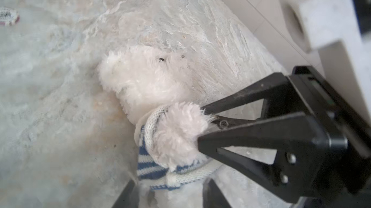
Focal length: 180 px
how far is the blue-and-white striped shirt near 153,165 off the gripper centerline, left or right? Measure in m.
0.015 meters left.
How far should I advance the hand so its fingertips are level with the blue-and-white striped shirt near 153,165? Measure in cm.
5.9 centimeters.
